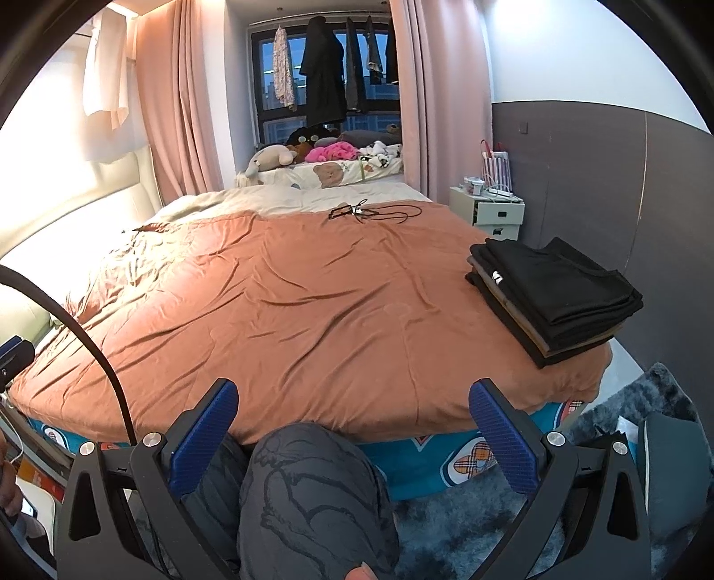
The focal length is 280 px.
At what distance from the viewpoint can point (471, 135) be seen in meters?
1.758

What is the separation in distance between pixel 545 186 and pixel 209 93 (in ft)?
7.453

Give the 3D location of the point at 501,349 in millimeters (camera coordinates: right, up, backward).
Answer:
(247, -80, -434)

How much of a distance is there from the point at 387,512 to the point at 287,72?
2.432 m

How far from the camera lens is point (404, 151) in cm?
176.3

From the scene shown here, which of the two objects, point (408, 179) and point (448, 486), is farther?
point (408, 179)

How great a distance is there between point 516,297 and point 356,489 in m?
0.376

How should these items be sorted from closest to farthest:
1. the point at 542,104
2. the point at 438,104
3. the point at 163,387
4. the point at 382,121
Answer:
the point at 163,387, the point at 542,104, the point at 438,104, the point at 382,121

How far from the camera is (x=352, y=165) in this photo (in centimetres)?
187.7

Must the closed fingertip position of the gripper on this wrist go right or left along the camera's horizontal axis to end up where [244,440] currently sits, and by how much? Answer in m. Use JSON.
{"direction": "left", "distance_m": 0.159}

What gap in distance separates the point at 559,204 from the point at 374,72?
171.6 centimetres

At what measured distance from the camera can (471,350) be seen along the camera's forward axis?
17.39 inches

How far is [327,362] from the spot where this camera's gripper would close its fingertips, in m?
0.332

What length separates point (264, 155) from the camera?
1.736m

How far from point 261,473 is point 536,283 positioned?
1.531 ft

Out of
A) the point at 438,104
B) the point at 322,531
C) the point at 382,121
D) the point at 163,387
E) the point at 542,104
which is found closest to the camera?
the point at 322,531

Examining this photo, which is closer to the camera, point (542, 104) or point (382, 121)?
point (542, 104)

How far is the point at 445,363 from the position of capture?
426 mm

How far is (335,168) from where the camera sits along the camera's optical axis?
6.131 feet

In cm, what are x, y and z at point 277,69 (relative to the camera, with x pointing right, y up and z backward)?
(-58.9, 175.1, -154.3)

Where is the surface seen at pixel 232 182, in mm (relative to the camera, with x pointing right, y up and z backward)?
(-883, 853, -1766)

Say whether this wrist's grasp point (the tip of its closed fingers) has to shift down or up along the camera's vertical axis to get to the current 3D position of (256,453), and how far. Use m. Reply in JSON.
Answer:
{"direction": "down", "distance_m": 0.141}

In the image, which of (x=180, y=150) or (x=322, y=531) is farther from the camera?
(x=180, y=150)

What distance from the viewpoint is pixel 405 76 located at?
143.1 cm

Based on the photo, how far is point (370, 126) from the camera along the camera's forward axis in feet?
7.905

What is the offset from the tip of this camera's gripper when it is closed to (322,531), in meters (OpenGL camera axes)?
(-0.031, -0.168, -0.062)

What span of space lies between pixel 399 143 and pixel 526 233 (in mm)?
1215
